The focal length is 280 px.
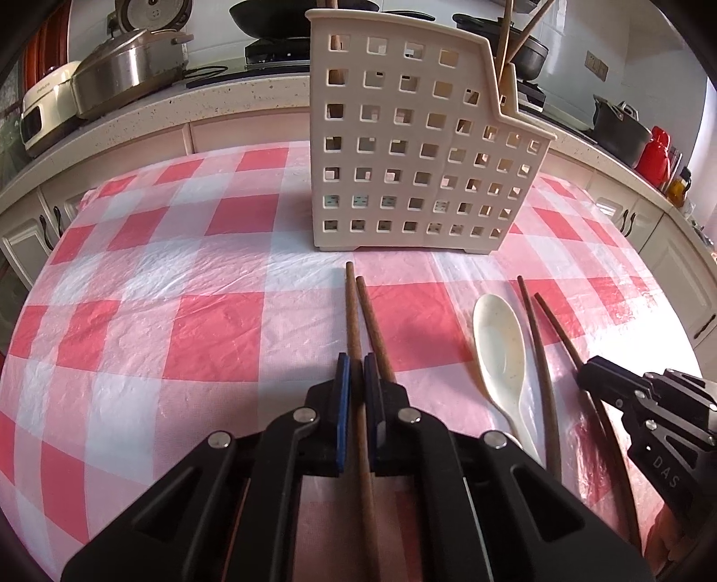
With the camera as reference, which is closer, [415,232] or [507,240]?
[415,232]

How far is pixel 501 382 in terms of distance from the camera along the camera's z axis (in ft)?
0.424

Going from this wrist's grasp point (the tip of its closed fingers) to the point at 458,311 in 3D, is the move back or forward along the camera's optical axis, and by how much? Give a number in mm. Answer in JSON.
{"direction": "forward", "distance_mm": 31}

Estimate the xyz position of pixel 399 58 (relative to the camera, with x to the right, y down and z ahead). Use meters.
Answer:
(0.019, -0.106, 0.090)

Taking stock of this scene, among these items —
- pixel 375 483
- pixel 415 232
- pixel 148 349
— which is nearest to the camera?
pixel 375 483

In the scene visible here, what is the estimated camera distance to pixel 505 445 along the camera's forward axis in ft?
0.197

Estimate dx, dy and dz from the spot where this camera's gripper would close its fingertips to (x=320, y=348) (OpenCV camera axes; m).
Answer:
(-0.019, -0.008, 0.008)

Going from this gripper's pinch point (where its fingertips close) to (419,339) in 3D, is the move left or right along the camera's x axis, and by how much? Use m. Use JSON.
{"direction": "right", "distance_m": 0.034}

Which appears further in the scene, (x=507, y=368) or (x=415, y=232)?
(x=415, y=232)

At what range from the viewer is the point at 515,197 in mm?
156

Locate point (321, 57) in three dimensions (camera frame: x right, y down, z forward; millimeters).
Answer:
(-16, -104, 87)

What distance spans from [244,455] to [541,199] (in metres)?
0.398

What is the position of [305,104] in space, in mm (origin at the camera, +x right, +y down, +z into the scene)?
(-60, -221, 264)

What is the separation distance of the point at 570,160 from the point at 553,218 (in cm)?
23.1

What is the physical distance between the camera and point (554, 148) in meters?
0.323

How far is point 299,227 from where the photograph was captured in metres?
0.200

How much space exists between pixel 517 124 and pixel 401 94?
0.067 metres

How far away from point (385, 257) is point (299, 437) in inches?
5.42

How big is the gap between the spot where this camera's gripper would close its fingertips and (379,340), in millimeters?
20

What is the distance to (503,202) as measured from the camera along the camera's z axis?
0.158 meters

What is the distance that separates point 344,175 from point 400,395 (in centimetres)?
11.3

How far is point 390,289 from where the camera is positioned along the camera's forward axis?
16.8 centimetres

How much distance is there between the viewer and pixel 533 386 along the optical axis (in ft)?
0.425

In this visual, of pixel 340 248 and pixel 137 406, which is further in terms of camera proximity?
pixel 340 248

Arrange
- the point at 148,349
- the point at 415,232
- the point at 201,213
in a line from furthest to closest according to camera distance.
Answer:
the point at 201,213 → the point at 415,232 → the point at 148,349

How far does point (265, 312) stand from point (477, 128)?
155mm

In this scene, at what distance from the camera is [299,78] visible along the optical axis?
0.236m
